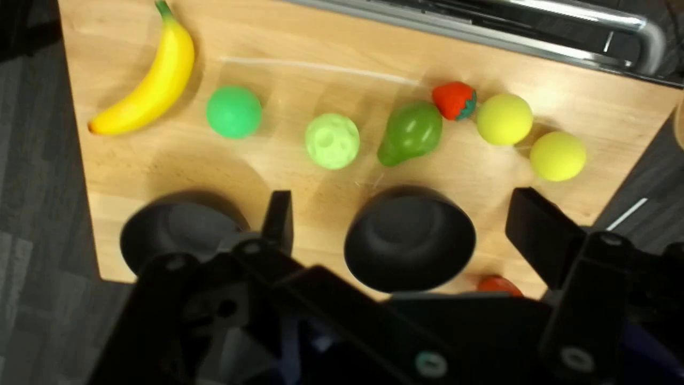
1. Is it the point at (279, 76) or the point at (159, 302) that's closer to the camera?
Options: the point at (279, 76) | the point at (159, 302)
the point at (159, 302)
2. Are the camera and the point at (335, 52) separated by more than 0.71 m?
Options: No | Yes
No
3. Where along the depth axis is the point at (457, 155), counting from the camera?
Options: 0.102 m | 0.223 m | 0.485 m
0.485 m
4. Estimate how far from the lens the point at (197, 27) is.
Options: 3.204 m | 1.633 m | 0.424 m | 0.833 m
0.424 m
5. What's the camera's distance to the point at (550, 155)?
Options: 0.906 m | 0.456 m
0.456 m
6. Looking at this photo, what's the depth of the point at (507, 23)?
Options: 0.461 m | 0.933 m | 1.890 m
0.461 m
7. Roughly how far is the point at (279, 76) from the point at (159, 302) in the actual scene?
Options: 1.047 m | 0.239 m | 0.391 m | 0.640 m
0.391 m
